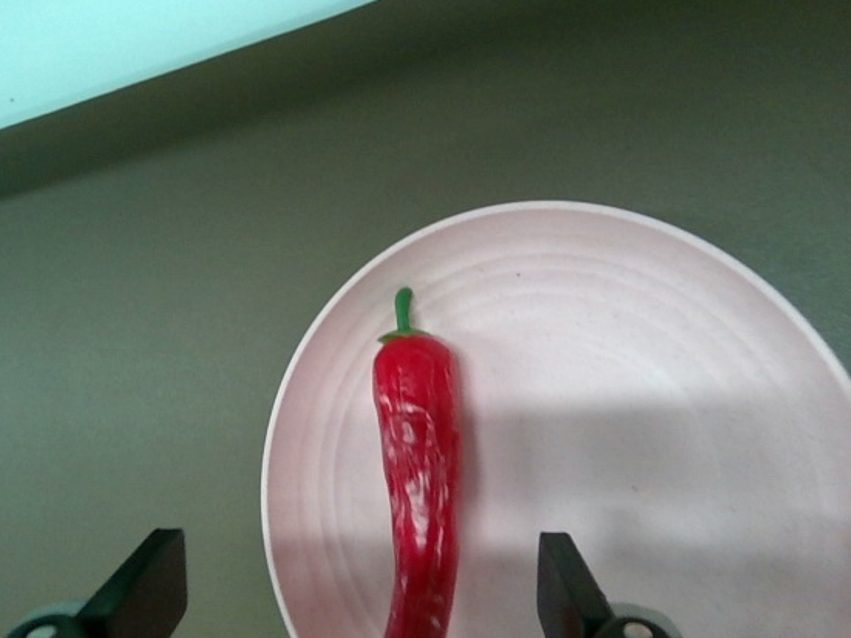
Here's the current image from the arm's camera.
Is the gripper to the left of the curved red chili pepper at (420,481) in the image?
Yes.
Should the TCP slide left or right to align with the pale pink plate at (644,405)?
right
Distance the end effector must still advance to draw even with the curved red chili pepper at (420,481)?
Approximately 1.5in.
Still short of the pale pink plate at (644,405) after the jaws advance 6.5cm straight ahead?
No.
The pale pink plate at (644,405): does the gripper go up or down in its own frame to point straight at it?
Up.
